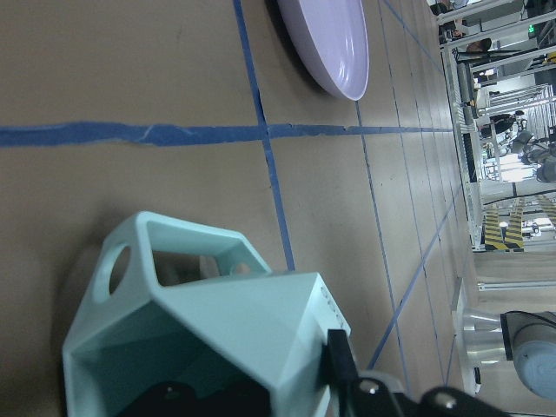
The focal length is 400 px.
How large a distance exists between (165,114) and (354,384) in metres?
0.147

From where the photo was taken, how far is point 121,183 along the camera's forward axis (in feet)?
0.546

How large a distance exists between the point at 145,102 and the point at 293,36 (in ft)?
0.561

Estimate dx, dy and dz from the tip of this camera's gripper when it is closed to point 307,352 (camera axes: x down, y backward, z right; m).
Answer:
(-0.009, 0.024, -0.003)

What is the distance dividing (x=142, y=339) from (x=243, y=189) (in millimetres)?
118

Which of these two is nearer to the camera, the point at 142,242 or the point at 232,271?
the point at 142,242

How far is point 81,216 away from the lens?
5.84 inches

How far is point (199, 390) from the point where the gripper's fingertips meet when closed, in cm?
5.0

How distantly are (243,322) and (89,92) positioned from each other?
10.8 centimetres

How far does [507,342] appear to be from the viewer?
96.1cm

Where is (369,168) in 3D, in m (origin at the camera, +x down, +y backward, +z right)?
(-0.051, -0.501, 0.111)

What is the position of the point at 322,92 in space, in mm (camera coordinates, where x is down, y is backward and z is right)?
(-114, -389, 41)

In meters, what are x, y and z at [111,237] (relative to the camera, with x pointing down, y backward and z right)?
(0.010, -0.147, -0.061)

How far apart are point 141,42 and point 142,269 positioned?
0.384 ft

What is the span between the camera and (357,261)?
0.413 meters

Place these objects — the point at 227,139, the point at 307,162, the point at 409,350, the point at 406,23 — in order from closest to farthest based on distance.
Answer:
the point at 227,139 → the point at 307,162 → the point at 409,350 → the point at 406,23

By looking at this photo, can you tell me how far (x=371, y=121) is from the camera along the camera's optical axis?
0.537m

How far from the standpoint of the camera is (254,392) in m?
0.112

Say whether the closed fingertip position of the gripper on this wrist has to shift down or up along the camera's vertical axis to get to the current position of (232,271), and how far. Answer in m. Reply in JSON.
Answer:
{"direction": "up", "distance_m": 0.028}

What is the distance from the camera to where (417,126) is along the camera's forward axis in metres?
0.880

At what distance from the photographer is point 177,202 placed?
194 millimetres

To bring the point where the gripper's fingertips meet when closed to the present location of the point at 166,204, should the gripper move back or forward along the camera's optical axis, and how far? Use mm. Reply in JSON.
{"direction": "forward", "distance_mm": 27}

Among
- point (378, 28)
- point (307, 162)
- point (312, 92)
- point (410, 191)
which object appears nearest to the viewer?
point (307, 162)

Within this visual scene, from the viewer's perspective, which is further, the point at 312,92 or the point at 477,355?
the point at 477,355

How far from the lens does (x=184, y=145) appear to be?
0.669 ft

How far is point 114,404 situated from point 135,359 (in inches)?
0.63

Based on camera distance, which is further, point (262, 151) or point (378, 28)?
point (378, 28)
